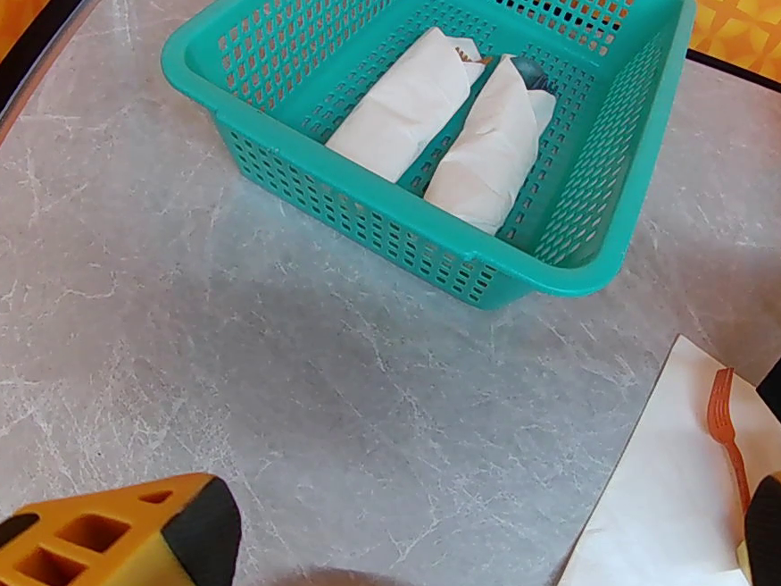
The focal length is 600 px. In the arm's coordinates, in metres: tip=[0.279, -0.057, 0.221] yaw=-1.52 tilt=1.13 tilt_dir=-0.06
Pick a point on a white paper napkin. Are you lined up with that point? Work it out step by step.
White paper napkin: pixel (653, 575)
Spot straight below the gripper: (344, 556)
Offset right in the image ≈ 0.171 m
Offset up in the image ≈ -0.017 m
Image right, in the arm's axes = (cos(yaw), sin(yaw)) = (cos(-1.52), sin(-1.52)) = (0.051, -0.999)
Image up, in the arm's axes = (-sin(yaw), cos(yaw)) = (0.999, 0.051)
Move = offset right · image right + offset up · image up = 0.171 · (0.051, -0.999) + (-0.017) · (0.999, 0.051) = (-0.008, -0.172) m
Goal = tip + move = (0.279, -0.057) + (-0.008, -0.172) = (0.271, -0.229) m
Length of the move = √((-0.008)² + (-0.172)²) = 0.172 m
Lined up (within 0.02 m)? 0.172 ≥ 0.02, so no
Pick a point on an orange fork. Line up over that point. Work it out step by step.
Orange fork: pixel (720, 429)
Spot straight below the gripper: (344, 556)
Offset right in the image ≈ 0.233 m
Offset up in the image ≈ 0.074 m
Image right, in the arm's axes = (cos(yaw), sin(yaw)) = (cos(-1.52), sin(-1.52)) = (0.051, -0.999)
Image up, in the arm's axes = (-sin(yaw), cos(yaw)) = (0.999, 0.051)
Move = offset right · image right + offset up · image up = 0.233 · (0.051, -0.999) + 0.074 · (0.999, 0.051) = (0.086, -0.229) m
Goal = tip + move = (0.279, -0.057) + (0.086, -0.229) = (0.365, -0.286) m
Length of the move = √(0.086² + (-0.229)²) = 0.245 m
Already lined up (within 0.02 m)? 0.245 ≥ 0.02, so no
